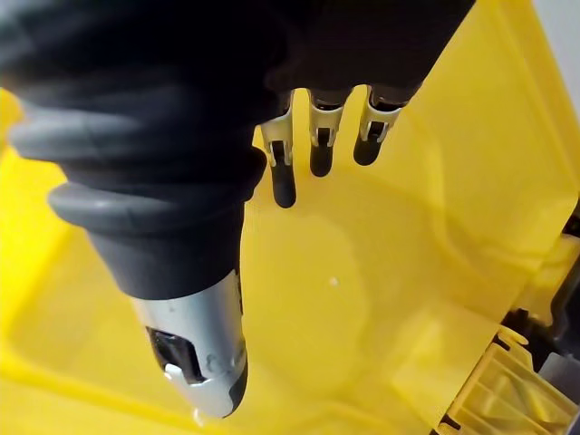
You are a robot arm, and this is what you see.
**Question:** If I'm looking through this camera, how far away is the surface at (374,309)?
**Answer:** 20 cm

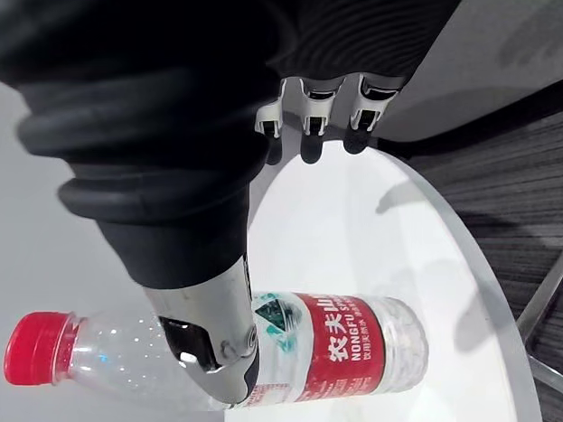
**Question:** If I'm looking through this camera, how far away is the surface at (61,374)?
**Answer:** 12 cm

